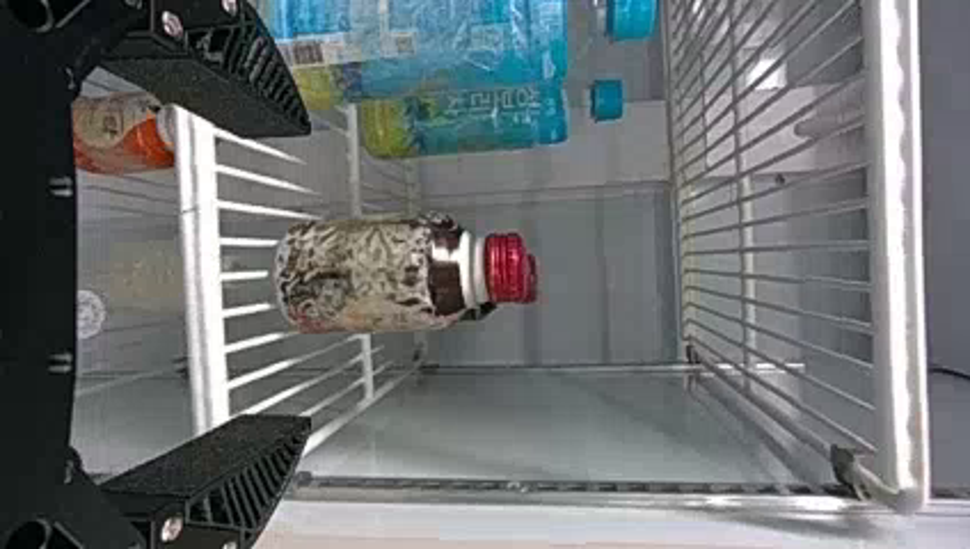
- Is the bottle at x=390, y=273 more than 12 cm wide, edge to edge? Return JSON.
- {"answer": false}
